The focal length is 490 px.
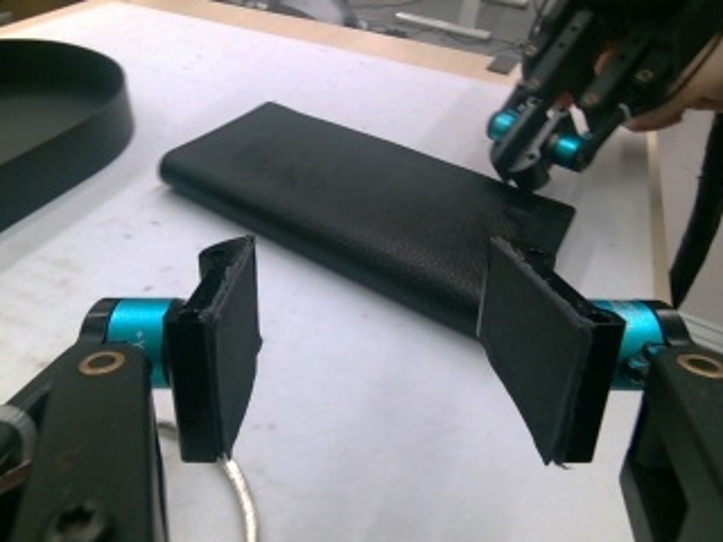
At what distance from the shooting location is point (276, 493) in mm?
147

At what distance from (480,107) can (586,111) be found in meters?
0.134

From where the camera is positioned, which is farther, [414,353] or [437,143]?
[437,143]

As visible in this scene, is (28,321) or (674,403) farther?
(28,321)

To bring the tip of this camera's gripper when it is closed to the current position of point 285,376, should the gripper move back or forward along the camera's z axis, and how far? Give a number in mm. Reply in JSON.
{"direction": "forward", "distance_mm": 63}

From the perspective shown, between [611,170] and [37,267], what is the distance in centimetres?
31.9

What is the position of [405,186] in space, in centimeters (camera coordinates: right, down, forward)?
(2.1, -4.2, 24.4)

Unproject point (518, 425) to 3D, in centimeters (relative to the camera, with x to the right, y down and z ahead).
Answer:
(5.4, 5.4, 17.3)

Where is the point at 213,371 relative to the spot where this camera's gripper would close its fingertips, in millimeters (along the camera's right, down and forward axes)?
(-25, 8, -39)

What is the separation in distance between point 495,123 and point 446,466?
0.179 meters

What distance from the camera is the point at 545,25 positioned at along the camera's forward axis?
26.1 cm

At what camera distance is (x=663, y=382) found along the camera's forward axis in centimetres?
7.0

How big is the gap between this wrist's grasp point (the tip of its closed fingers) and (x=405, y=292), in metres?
0.089

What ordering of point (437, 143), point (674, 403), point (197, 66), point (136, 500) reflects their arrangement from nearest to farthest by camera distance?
point (136, 500), point (674, 403), point (437, 143), point (197, 66)

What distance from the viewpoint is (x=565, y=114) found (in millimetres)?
241

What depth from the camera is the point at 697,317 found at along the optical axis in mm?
1296

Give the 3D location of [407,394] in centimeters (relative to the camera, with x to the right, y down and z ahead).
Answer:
(1.6, 4.4, 17.8)

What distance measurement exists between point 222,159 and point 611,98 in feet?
0.611

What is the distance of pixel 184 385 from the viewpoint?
7.5 centimetres

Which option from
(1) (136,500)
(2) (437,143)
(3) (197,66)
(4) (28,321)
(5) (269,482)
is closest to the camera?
(1) (136,500)

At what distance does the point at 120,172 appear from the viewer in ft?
0.853

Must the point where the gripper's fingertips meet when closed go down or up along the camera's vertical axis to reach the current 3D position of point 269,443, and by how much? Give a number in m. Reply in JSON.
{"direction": "down", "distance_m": 0.049}

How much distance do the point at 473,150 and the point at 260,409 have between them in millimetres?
218

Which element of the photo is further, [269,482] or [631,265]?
[631,265]

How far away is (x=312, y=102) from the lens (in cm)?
34.3

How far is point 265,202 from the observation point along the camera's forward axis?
0.226 m

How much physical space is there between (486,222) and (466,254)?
0.091 ft
